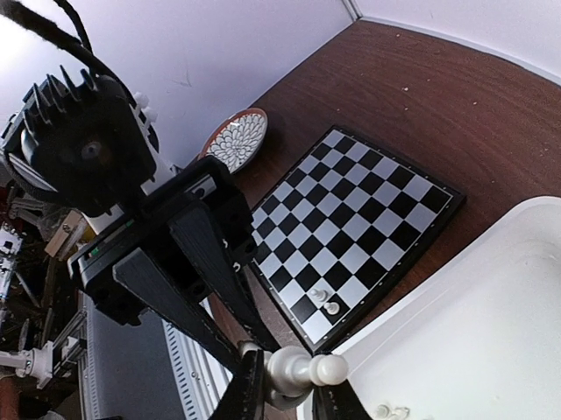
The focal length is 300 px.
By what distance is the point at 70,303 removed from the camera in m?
2.550

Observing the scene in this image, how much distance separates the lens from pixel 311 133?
0.573 m

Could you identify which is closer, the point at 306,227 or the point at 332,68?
the point at 306,227

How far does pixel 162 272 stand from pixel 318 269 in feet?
0.989

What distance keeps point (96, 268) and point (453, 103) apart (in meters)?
0.515

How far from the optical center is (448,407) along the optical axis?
23.2 cm

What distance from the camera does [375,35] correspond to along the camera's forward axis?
63.7cm

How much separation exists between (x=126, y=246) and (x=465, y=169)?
406 millimetres

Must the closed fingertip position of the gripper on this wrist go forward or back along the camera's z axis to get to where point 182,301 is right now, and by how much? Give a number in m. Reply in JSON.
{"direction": "forward", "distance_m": 0.022}

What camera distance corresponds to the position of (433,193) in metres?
0.355

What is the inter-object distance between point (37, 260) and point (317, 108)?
412.7 centimetres

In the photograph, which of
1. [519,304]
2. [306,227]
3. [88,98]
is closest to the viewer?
[88,98]

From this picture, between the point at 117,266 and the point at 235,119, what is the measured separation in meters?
0.649

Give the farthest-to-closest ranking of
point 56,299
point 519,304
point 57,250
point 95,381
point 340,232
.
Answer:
1. point 56,299
2. point 57,250
3. point 95,381
4. point 340,232
5. point 519,304

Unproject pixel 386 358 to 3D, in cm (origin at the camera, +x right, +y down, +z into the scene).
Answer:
(11.5, 17.2, 29.6)

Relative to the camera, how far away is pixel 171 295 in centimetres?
11.5

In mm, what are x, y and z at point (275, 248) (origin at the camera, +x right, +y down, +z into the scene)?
(-14, 62, 456)

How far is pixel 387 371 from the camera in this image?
29.0cm

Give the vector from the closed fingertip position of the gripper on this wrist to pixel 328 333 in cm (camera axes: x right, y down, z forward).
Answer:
(5.2, 10.1, 25.0)

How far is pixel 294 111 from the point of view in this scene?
2.110 feet

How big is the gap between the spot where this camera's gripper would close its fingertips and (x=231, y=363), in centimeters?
2.6

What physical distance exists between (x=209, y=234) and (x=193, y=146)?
2.545 ft

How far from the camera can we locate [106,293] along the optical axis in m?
0.125

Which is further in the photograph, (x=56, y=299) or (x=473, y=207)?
(x=56, y=299)

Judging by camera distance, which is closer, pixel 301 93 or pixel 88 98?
pixel 88 98

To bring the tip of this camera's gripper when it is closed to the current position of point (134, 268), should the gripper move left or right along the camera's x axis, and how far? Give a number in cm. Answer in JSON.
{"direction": "left", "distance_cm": 6.6}

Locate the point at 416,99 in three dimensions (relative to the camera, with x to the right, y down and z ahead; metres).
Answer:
(0.232, -0.191, 0.466)
